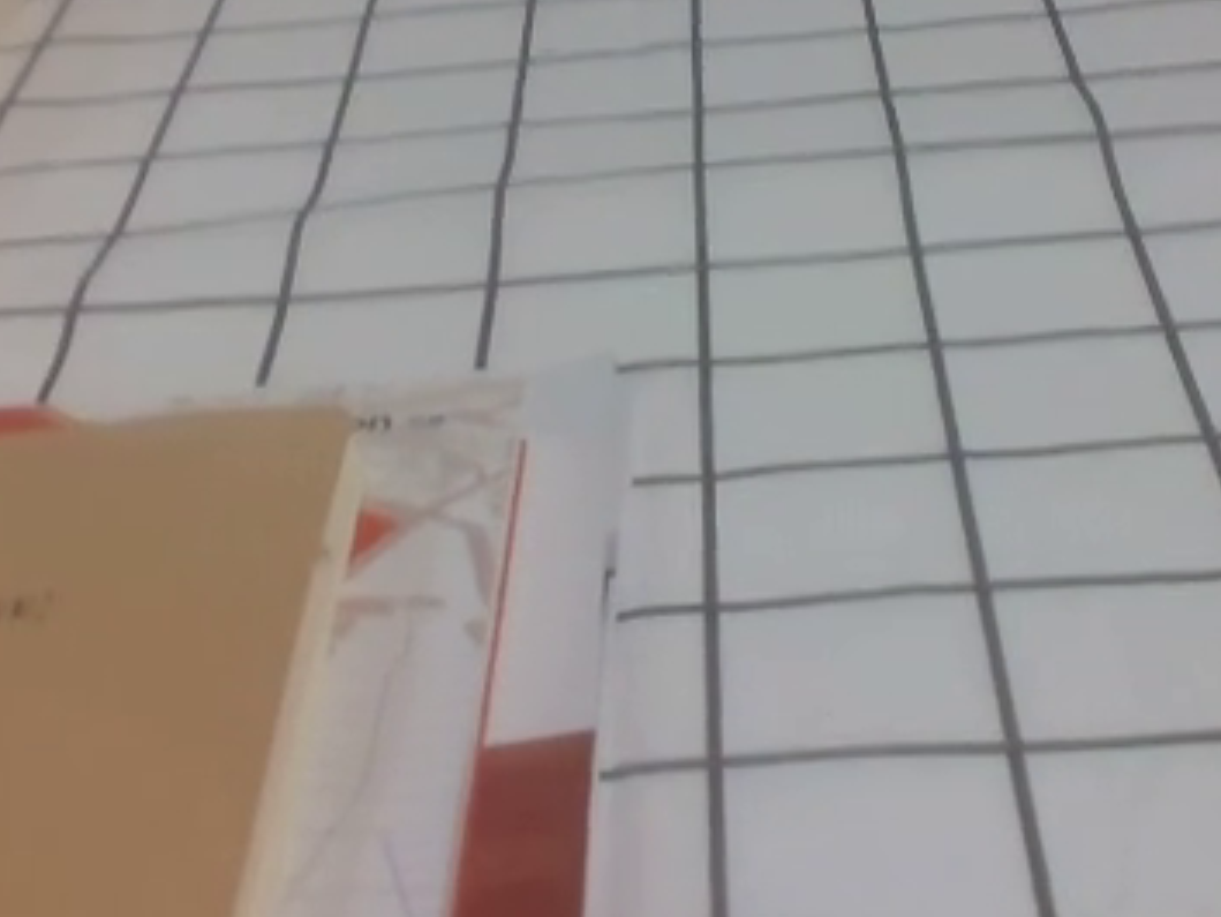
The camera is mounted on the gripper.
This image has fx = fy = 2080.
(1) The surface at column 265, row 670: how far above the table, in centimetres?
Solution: 2.8 centimetres
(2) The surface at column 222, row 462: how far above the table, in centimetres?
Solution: 2.9 centimetres
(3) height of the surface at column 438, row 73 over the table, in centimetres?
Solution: 0.0 centimetres
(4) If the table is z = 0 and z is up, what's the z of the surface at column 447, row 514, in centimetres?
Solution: 1.9 centimetres
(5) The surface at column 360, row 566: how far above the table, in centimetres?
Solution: 2.0 centimetres
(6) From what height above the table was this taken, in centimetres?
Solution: 24.1 centimetres
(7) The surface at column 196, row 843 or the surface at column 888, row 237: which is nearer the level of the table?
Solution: The surface at column 888, row 237
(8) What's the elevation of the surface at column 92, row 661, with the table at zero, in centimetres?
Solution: 2.8 centimetres
